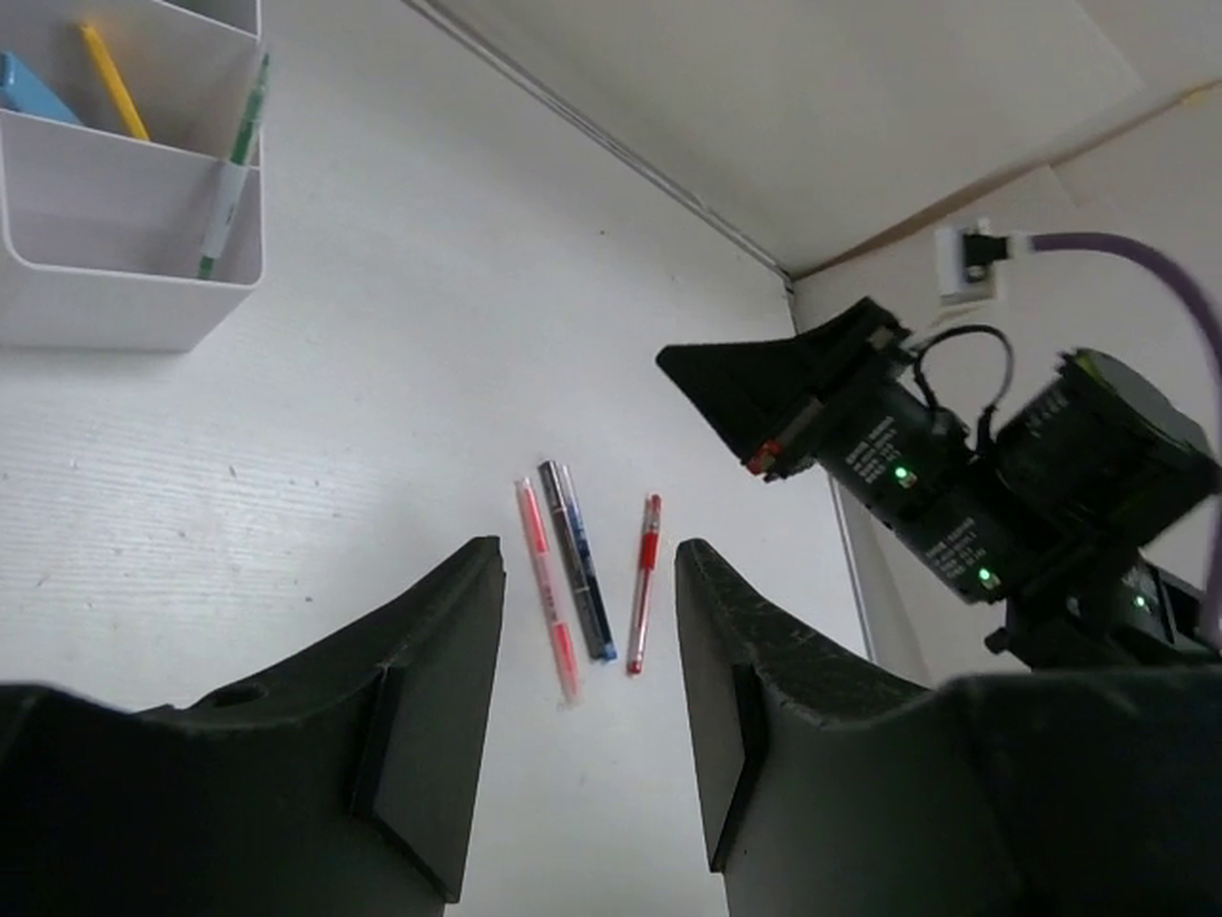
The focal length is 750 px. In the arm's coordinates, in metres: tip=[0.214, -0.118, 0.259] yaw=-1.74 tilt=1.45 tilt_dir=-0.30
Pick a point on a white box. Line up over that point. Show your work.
White box: at (104, 211)
Where the gripper would land: (150, 718)
Offset right in the picture ≈ -0.085 m
Offset up in the picture ≈ 0.188 m
Picture right, in the arm's axes = (cos(yaw), sin(yaw)) = (cos(-1.74), sin(-1.74)) = (-0.168, -0.986)
Picture up, in the arm's axes = (-sin(yaw), cos(yaw)) = (0.986, -0.168)
Move = offset right × picture right + offset up × picture up = -0.085 × (-0.168, -0.986) + 0.188 × (0.986, -0.168) = (0.200, 0.052) m
New position = tip + move = (0.214, -0.118) + (0.200, 0.052) = (0.414, -0.066) m
Length of the move = √(0.200² + 0.052²) = 0.207 m
Lined up already (within 0.02 m)? 0.207 ≥ 0.02, so no
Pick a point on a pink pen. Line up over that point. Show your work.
Pink pen: at (562, 644)
Where the gripper would land: (150, 718)
Offset right in the picture ≈ 0.227 m
Offset up in the picture ≈ 0.074 m
Picture right, in the arm's axes = (cos(yaw), sin(yaw)) = (cos(-1.74), sin(-1.74)) = (-0.168, -0.986)
Picture up, in the arm's axes = (-sin(yaw), cos(yaw)) = (0.986, -0.168)
Move = offset right × picture right + offset up × picture up = 0.227 × (-0.168, -0.986) + 0.074 × (0.986, -0.168) = (0.035, -0.236) m
New position = tip + move = (0.214, -0.118) + (0.035, -0.236) = (0.249, -0.354) m
Length of the move = √(0.035² + (-0.236)²) = 0.239 m
Lined up already (within 0.02 m)? 0.239 ≥ 0.02, so no
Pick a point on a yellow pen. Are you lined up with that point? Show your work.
Yellow pen: at (100, 52)
Where the gripper would land: (150, 718)
Offset right in the picture ≈ -0.107 m
Offset up in the picture ≈ 0.224 m
Picture right, in the arm's axes = (cos(yaw), sin(yaw)) = (cos(-1.74), sin(-1.74)) = (-0.168, -0.986)
Picture up, in the arm's axes = (-sin(yaw), cos(yaw)) = (0.986, -0.168)
Move = offset right × picture right + offset up × picture up = -0.107 × (-0.168, -0.986) + 0.224 × (0.986, -0.168) = (0.239, 0.068) m
New position = tip + move = (0.214, -0.118) + (0.239, 0.068) = (0.453, -0.050) m
Length of the move = √(0.239² + 0.068²) = 0.248 m
Lined up (within 0.02 m)? 0.248 ≥ 0.02, so no
